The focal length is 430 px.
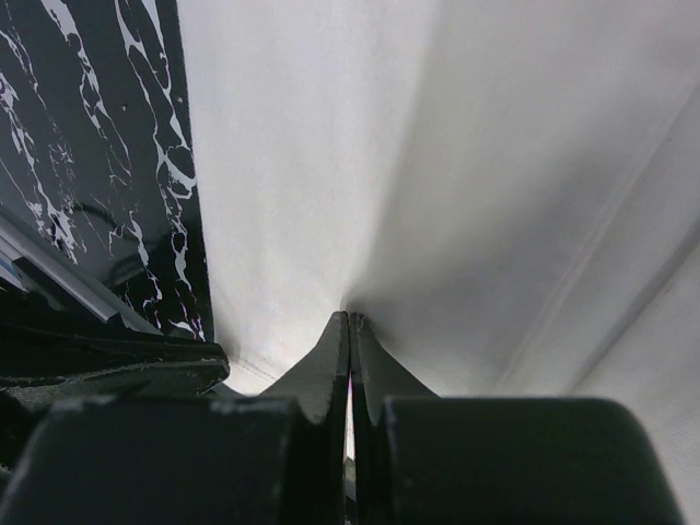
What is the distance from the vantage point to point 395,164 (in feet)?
0.365

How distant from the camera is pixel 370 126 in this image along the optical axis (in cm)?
11.0

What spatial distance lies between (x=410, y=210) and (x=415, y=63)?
0.119 ft

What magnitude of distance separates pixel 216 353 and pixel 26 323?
0.239 feet

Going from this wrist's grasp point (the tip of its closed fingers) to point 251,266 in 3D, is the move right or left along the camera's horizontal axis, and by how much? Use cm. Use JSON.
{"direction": "left", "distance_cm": 3.9}

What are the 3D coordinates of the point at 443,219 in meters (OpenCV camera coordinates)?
(0.023, -0.012, 0.111)

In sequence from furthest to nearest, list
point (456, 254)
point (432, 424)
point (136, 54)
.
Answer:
point (136, 54) → point (456, 254) → point (432, 424)

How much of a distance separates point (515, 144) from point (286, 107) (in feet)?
0.214

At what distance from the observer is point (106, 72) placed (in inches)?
6.65

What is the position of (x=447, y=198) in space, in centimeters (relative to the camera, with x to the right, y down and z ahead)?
(2.3, -1.7, 10.8)

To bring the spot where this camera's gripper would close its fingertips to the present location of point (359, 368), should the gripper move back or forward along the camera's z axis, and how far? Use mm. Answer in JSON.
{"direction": "back", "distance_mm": 53}

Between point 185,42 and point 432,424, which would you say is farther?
point 185,42

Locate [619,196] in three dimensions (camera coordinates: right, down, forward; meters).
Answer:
(0.054, -0.014, 0.086)

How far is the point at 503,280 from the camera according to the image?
0.110m

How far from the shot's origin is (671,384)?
0.098 metres

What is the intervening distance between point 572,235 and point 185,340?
0.534ft

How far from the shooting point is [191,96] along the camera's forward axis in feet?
0.469

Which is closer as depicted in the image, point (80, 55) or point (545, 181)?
point (545, 181)

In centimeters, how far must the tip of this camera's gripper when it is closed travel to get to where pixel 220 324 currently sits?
8.4

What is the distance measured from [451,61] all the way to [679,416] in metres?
0.098

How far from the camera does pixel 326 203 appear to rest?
0.131m

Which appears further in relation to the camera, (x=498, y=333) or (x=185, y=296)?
(x=185, y=296)

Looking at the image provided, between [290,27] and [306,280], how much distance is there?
8.0cm

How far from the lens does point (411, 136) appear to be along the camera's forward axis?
0.105 meters

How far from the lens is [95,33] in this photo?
16.1cm

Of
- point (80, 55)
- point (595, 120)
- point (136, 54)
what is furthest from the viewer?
point (80, 55)

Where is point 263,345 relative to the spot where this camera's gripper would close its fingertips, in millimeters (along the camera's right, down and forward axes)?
(-39, 16, 44)
